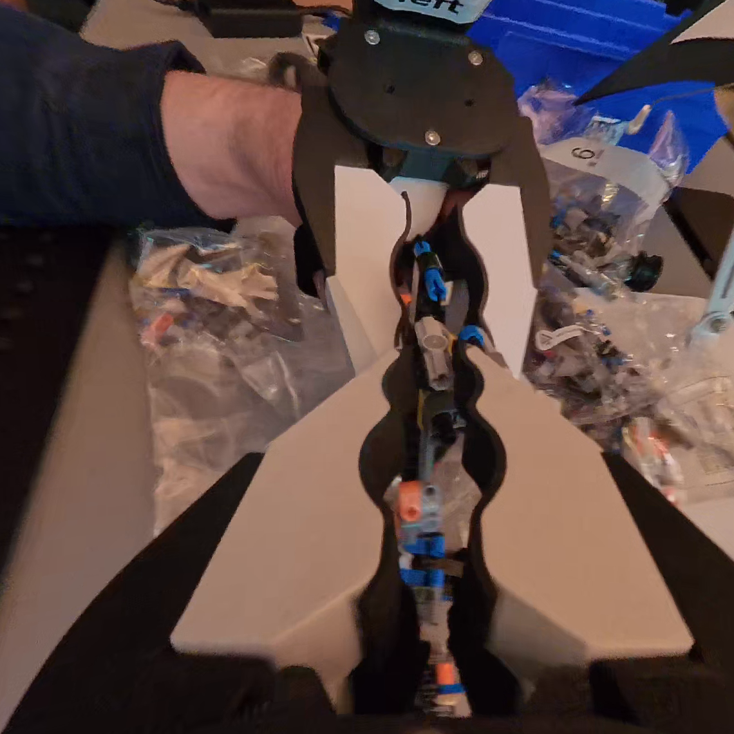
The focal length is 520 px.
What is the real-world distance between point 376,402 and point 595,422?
235mm

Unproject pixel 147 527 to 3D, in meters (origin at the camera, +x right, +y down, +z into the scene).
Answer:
(-0.104, 0.081, 0.266)

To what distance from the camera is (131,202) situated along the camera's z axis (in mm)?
339

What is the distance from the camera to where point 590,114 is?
0.513 meters

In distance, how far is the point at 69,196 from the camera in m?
0.333

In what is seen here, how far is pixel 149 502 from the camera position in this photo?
0.901 ft

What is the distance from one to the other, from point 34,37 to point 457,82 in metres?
0.241

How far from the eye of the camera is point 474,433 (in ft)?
0.332

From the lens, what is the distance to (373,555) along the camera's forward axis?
0.073 m

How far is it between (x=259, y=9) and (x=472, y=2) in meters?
0.510

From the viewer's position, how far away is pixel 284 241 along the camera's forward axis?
400 mm

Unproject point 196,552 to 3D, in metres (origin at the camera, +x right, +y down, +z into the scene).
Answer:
(-0.024, 0.027, 0.077)

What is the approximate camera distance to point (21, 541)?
258mm

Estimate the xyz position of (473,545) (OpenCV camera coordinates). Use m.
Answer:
(0.017, 0.028, 0.076)

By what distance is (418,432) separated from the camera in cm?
14.8
